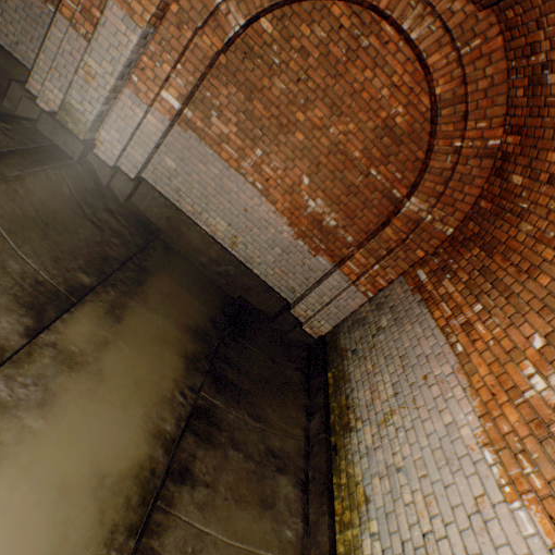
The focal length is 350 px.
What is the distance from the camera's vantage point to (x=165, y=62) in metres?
4.29

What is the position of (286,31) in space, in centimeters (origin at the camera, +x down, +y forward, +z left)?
(-306, 443, -10)

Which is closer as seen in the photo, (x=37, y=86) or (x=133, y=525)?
(x=133, y=525)

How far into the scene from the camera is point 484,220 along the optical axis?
4275 millimetres

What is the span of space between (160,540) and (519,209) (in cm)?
449

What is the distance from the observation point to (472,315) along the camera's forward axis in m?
3.60

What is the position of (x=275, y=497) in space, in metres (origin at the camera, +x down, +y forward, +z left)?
(2.15, 3.35, 0.02)

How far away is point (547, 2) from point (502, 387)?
3198 millimetres

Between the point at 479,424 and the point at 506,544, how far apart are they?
812mm

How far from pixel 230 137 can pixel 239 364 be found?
3.20 metres

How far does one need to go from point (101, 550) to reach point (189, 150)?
15.5 ft

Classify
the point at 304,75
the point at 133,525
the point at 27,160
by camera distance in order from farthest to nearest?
the point at 304,75 → the point at 27,160 → the point at 133,525

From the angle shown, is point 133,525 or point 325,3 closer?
point 133,525

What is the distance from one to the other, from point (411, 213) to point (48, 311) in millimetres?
4547

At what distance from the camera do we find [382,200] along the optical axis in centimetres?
521

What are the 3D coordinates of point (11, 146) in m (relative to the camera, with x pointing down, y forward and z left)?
(-1.49, 3.84, 3.03)

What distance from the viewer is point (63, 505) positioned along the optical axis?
2.39m

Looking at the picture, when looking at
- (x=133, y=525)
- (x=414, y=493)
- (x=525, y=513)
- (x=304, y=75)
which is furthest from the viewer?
(x=304, y=75)

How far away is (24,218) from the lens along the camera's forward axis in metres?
3.51

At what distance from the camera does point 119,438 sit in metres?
3.00

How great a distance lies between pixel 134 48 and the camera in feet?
13.4

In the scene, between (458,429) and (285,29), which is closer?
(458,429)

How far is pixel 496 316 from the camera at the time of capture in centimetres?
333
